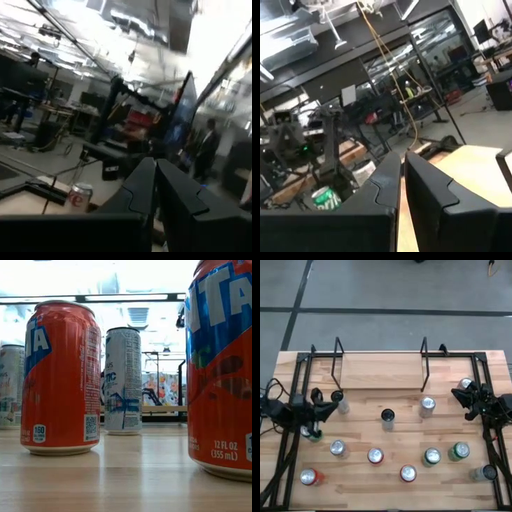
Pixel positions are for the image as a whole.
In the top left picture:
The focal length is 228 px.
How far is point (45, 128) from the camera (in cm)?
425.0
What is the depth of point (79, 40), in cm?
497.9
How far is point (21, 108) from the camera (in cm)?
428.7
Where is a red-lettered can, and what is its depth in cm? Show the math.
Pixel: (78, 194)
Edge pixels: (68, 194), (89, 201)
Apparent size = √((89 − 68)² + (201 − 194)²) = 22 px
Physical size ≈ 6.2 cm
Distance = focal length × physical size ÷ apparent size = 228 × 6.2 ÷ 22 = 64.3 cm
